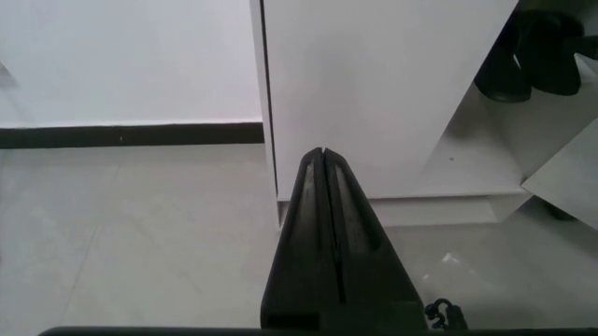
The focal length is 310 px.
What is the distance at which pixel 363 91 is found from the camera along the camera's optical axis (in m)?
0.311

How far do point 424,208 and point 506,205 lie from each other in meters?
0.143

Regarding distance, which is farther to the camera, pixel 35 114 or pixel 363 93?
pixel 35 114

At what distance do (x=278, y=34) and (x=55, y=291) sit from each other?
1.818ft

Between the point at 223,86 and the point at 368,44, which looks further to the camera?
the point at 223,86

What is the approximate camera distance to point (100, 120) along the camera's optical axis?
0.605 m

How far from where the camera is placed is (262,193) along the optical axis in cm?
60.8

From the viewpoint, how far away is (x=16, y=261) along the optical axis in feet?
1.724

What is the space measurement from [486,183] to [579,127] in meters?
0.139

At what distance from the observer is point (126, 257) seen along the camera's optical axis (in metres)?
0.533

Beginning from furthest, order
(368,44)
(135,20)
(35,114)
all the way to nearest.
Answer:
(35,114)
(135,20)
(368,44)

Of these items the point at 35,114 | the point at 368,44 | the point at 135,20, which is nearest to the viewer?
the point at 368,44

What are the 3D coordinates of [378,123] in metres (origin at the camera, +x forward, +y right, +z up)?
(0.351, 0.094, 0.055)

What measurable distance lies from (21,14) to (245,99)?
351mm

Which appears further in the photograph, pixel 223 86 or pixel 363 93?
pixel 223 86

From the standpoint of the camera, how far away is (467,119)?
55.6 cm

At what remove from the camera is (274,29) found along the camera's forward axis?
254 mm

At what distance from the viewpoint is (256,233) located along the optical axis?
0.564m

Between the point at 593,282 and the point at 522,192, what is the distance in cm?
24.0

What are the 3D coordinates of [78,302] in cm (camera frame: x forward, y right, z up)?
(49.1, -35.7, -21.4)

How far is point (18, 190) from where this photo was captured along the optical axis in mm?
596

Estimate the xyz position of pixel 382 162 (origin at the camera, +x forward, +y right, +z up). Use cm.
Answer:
(41.0, 11.4, 1.2)
